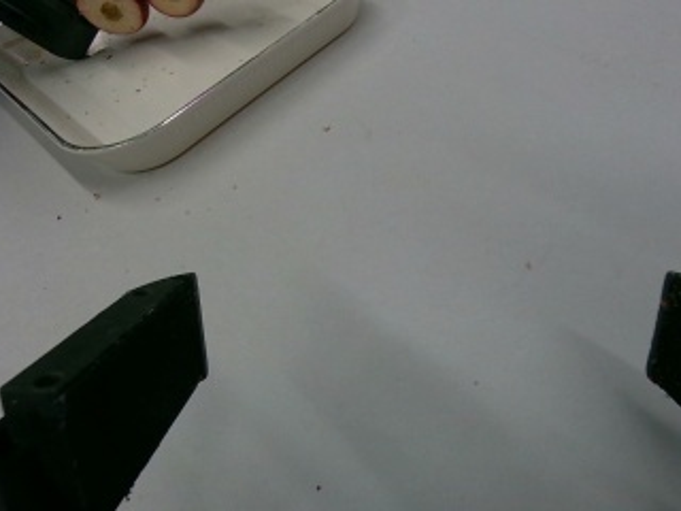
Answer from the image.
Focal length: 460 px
Could you figure out which of the tray @ [220, 90] and point [254, 429] is farther away? Answer in JSON. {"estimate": "tray @ [220, 90]"}
Given point [284, 54] and point [464, 165], return the one farther from the camera. Answer in JSON. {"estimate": "point [284, 54]"}
Order point [286, 113] and point [109, 316] by distance to the camera: which is closest? Answer in JSON. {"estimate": "point [109, 316]"}
What's the distance to point [326, 84] from the camera position? Use cm. A rough figure will do. Answer in JSON. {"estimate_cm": 19}
Find the distance between point [618, 401] and the camera. Use cm. A rough figure will do. Answer in JSON. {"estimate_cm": 10}
Not the pixel distance, the real one: how far is point [326, 84] from the tray @ [220, 90]? Use cm. A rough figure will do. Answer in JSON. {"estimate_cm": 4}
